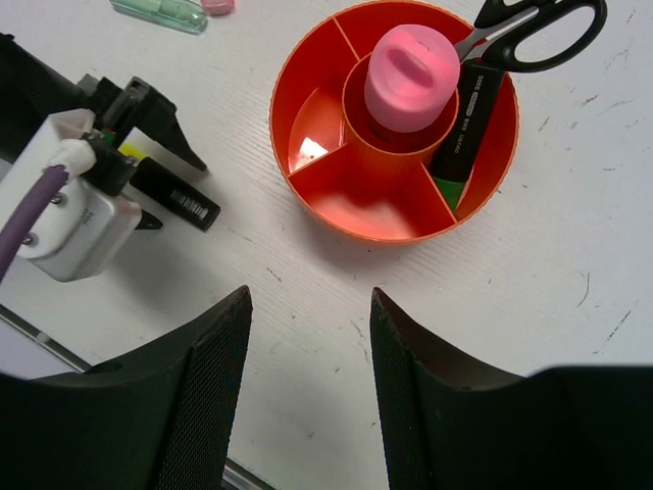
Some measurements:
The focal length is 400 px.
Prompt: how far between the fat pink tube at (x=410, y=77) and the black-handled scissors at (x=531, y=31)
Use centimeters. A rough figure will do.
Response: around 10 centimeters

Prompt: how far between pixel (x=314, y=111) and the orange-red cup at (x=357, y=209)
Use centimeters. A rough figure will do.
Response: around 8 centimeters

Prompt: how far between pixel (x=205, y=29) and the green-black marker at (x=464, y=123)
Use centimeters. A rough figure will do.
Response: around 24 centimeters

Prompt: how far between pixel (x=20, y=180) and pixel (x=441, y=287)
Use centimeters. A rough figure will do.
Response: around 28 centimeters

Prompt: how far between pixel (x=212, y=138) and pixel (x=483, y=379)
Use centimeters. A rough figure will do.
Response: around 32 centimeters

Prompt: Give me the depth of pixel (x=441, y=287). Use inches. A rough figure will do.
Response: around 13 inches

